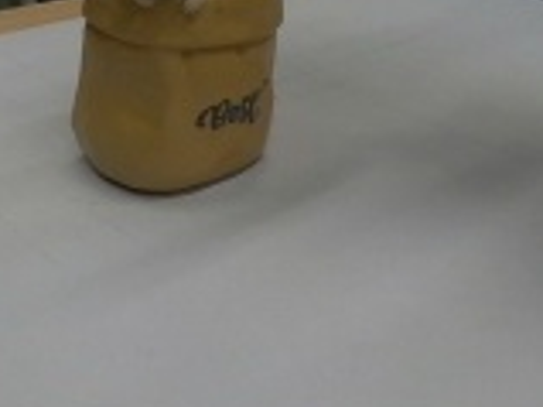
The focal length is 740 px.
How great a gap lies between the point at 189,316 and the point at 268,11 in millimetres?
122

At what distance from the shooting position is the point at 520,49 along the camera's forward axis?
0.50 metres

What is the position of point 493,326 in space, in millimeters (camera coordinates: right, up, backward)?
(72, -41, -245)

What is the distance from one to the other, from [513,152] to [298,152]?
0.10 m

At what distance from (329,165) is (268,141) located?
1.30 inches

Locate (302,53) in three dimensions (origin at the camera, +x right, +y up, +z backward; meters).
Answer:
(0.018, 0.090, -0.457)

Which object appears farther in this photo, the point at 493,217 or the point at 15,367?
the point at 493,217

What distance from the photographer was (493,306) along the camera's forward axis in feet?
0.84

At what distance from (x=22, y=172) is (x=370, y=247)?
5.66 inches

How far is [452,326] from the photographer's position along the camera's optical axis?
0.796 feet

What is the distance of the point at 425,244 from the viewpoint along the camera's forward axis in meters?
0.28

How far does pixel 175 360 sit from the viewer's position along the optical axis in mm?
213

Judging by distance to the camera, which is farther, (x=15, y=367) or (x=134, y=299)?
(x=134, y=299)

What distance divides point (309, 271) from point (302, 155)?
91mm

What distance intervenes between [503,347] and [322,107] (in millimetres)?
185

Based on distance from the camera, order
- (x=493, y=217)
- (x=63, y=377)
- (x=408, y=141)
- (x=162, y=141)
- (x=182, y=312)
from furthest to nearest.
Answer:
(x=408, y=141) → (x=493, y=217) → (x=162, y=141) → (x=182, y=312) → (x=63, y=377)

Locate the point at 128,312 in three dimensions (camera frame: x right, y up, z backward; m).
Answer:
(-0.046, -0.035, -0.231)

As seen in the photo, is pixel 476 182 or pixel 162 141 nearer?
pixel 162 141

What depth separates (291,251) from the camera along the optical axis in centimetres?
27.1

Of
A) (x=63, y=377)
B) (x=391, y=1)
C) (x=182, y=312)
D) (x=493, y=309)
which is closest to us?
(x=63, y=377)

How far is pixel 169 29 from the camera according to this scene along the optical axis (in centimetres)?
26.2

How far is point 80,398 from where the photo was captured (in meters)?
0.20

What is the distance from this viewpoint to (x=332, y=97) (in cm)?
40.1
